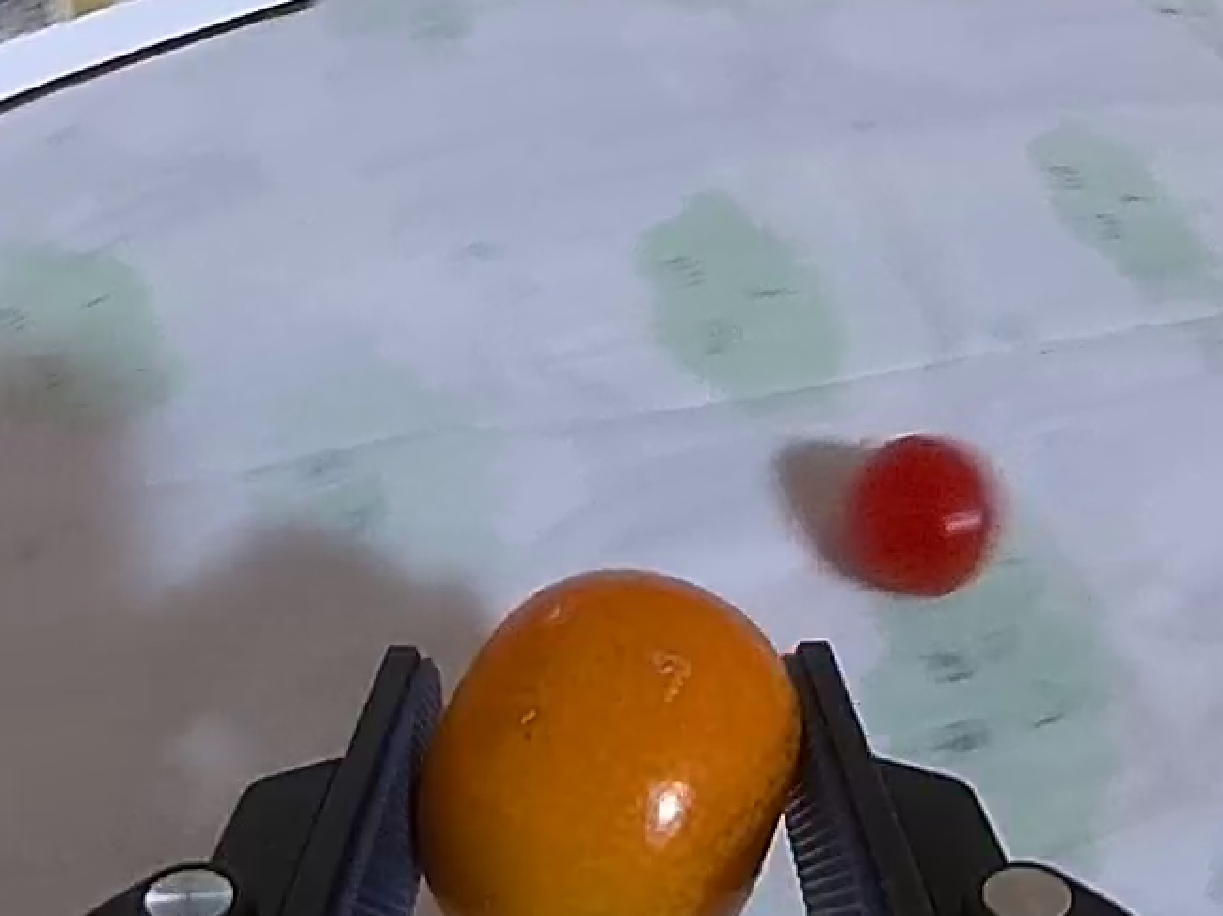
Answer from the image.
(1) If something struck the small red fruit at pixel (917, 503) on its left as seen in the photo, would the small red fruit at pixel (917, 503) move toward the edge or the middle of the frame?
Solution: the edge
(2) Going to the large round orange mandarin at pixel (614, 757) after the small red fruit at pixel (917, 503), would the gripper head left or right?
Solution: left
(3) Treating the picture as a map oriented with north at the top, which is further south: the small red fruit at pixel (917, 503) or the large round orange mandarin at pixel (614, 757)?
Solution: the large round orange mandarin
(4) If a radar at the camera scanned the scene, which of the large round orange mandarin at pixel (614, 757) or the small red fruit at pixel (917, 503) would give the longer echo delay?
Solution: the small red fruit
